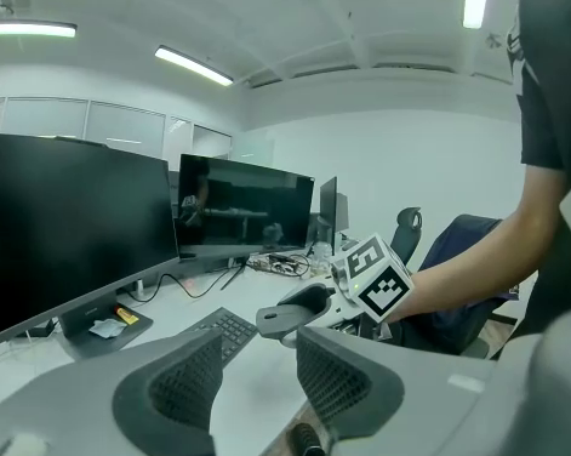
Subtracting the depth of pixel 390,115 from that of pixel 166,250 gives -1.89 m.
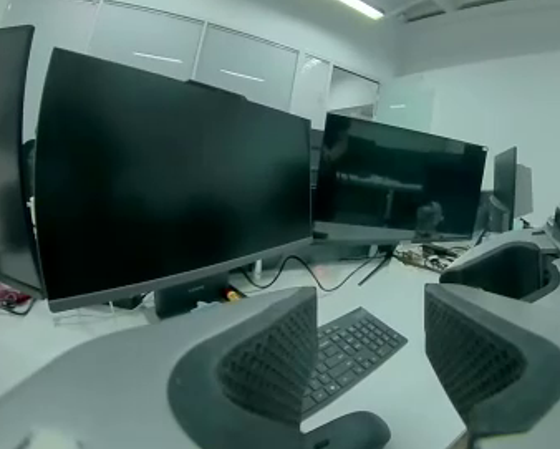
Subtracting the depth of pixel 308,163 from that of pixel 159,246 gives -0.23 m.
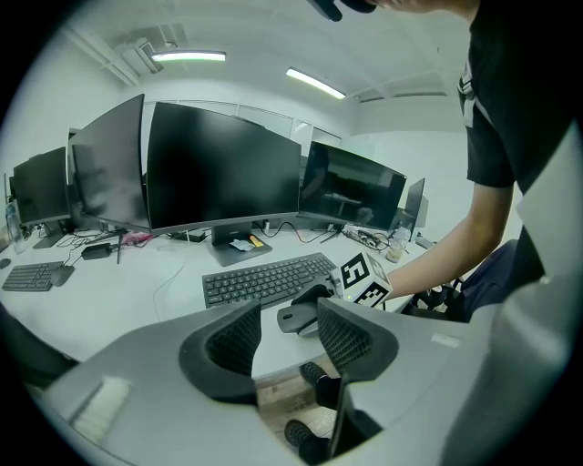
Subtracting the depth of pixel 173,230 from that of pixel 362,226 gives 0.47 m.
